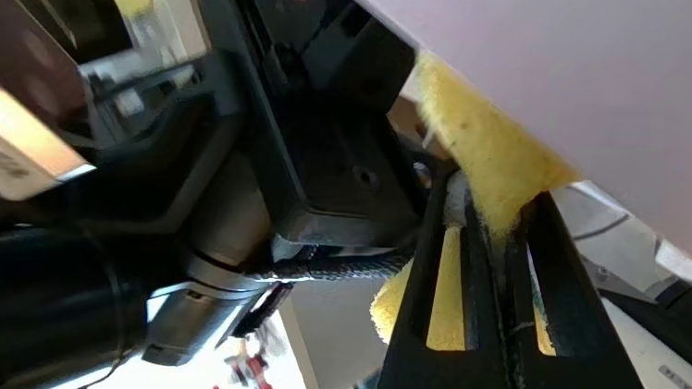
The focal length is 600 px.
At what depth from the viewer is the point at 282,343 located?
1.702 m

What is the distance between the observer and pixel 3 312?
0.194 m

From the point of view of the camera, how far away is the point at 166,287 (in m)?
0.229

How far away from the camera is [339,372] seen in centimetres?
172.7

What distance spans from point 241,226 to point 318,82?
5.6 cm

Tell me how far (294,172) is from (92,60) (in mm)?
1266

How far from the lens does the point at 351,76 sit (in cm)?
19.0

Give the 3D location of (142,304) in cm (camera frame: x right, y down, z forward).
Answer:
(-7.1, 3.9, 22.5)

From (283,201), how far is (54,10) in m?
1.221

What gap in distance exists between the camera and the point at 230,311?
0.793 ft

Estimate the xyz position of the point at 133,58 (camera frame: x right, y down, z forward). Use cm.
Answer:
(-44.5, -29.0, 135.1)

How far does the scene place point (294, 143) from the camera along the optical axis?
185 millimetres

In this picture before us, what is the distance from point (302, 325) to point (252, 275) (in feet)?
4.875

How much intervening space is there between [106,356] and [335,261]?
0.083 metres

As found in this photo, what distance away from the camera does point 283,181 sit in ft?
0.598

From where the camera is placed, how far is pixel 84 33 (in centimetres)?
128.6

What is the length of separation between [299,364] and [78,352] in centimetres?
151.3

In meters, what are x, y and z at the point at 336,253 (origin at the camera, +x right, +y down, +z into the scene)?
(-0.003, 0.020, 0.209)
